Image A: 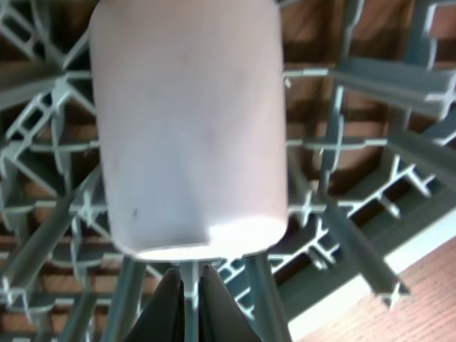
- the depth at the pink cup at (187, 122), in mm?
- 92 millimetres
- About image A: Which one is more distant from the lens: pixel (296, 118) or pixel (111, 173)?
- Pixel (296, 118)
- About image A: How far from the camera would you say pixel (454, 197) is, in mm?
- 206 millimetres
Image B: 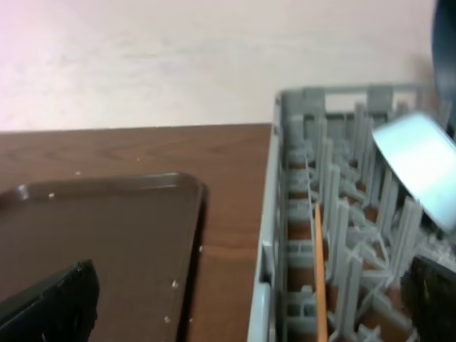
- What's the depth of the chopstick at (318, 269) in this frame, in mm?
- 272 millimetres
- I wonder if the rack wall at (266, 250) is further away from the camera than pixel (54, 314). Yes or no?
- Yes
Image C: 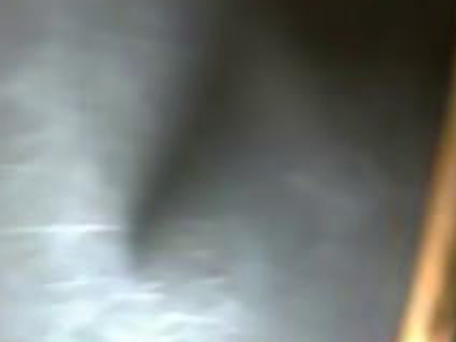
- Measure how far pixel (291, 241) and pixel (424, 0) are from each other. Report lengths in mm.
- 43 millimetres
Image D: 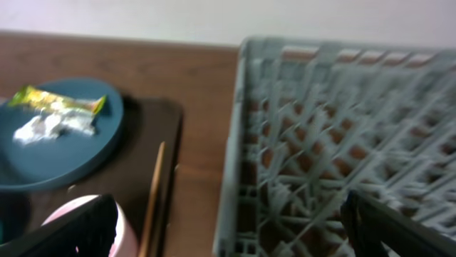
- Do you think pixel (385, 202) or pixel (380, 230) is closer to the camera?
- Pixel (380, 230)
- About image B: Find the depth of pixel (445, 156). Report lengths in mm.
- 253 millimetres
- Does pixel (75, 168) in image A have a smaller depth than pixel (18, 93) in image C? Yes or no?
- No
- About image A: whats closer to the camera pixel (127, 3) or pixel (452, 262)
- Pixel (127, 3)
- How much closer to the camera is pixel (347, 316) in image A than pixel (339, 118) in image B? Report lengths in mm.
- 179 millimetres
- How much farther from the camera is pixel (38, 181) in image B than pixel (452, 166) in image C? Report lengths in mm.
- 374 millimetres
